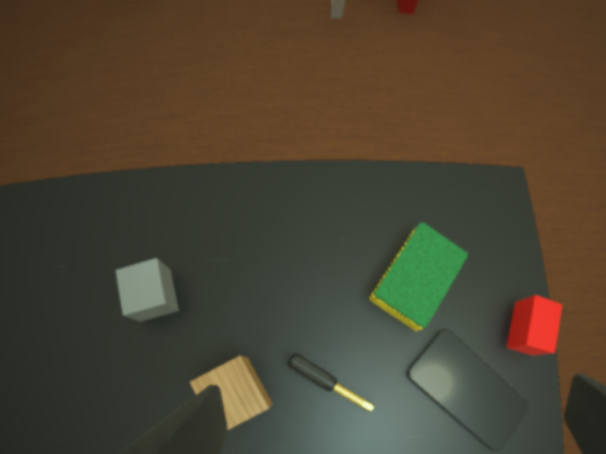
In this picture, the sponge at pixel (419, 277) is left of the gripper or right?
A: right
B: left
A: right
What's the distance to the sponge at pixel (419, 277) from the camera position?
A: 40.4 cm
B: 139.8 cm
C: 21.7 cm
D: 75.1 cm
A: 40.4 cm
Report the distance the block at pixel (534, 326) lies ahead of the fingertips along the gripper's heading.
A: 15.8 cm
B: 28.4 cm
B: 28.4 cm
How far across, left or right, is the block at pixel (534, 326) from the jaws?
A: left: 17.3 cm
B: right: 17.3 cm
B: right: 17.3 cm
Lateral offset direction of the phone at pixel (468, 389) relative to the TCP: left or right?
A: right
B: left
A: right
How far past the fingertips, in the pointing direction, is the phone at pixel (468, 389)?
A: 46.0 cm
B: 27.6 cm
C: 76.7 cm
B: 27.6 cm
